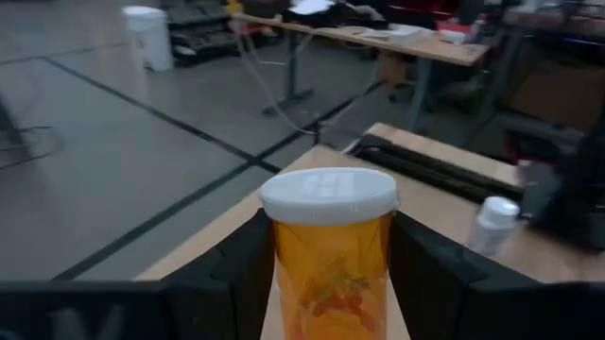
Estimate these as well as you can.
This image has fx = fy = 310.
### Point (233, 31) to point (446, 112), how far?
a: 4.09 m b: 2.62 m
b

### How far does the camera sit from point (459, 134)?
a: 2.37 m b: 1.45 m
a

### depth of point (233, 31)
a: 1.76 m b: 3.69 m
b

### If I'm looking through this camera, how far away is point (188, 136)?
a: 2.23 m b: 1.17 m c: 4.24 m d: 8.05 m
a

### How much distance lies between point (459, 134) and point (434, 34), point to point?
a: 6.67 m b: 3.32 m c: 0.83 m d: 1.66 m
c

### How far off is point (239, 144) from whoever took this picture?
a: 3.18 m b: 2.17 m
b

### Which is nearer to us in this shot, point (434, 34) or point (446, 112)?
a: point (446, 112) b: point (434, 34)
b

